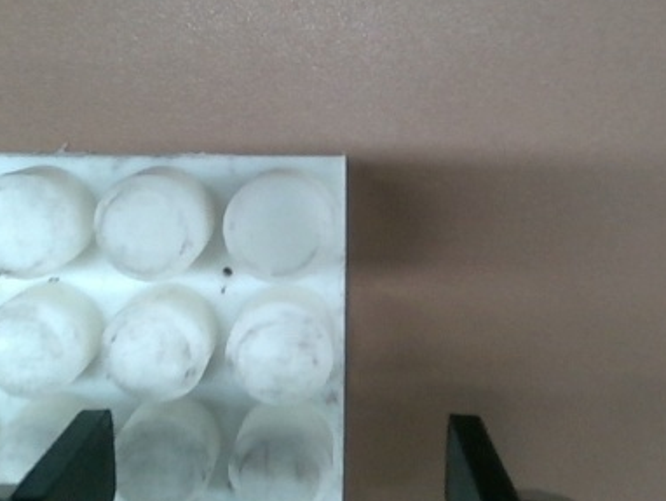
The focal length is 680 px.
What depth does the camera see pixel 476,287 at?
185 mm

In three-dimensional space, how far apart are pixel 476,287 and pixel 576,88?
59 mm

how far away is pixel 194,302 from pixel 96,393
38 mm

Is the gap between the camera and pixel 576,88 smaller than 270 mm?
Yes

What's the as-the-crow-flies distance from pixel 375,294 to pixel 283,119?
53 mm

